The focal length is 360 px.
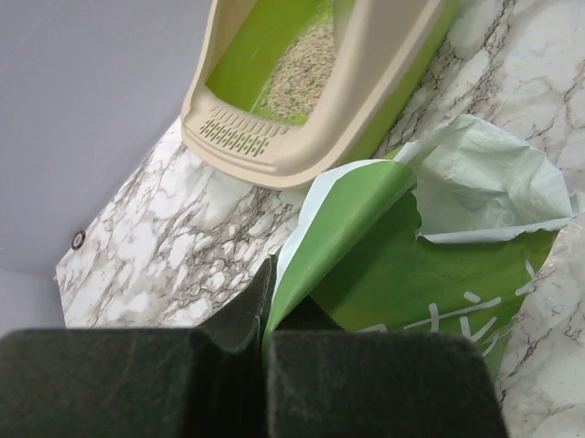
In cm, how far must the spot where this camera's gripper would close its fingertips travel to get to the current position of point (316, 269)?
5.8

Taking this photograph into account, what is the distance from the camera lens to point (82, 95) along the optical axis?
575 mm

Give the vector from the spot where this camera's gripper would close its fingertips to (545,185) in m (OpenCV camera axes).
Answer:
(0.120, -0.036, 0.012)

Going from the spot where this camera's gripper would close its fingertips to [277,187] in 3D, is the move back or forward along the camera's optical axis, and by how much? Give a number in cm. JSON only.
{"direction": "forward", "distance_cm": 20.4}

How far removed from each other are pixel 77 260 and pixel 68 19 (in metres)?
0.409

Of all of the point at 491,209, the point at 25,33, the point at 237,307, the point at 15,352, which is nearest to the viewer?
the point at 15,352

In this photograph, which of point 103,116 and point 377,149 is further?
point 103,116

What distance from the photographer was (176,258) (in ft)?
1.708

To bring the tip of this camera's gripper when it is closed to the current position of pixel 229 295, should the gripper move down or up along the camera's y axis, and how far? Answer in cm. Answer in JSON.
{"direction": "down", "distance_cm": 7.0}

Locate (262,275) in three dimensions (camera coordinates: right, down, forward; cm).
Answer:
(-1.1, 1.8, 12.5)

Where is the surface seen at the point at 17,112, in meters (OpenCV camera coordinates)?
(-0.424, -0.170, 0.541)

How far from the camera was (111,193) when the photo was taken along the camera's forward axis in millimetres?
690

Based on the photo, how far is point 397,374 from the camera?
3.2 centimetres

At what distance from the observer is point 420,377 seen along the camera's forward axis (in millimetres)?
31

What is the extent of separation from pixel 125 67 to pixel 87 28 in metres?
0.074

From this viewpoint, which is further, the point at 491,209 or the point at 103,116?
the point at 103,116

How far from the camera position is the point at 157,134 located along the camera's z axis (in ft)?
2.218

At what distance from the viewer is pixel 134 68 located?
59.4cm

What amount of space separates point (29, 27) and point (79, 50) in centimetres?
6.1

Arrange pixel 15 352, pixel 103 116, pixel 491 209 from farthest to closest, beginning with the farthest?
pixel 103 116 → pixel 491 209 → pixel 15 352

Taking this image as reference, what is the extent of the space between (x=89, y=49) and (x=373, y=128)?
1.553ft

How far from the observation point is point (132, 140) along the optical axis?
2.168ft

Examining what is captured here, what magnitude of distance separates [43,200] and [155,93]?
279 mm

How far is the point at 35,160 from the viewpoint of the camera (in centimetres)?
59.2

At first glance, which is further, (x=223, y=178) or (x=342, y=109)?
(x=223, y=178)

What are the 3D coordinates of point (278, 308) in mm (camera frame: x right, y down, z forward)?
(-4, 22, 91)

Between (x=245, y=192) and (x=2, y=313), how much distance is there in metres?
0.473
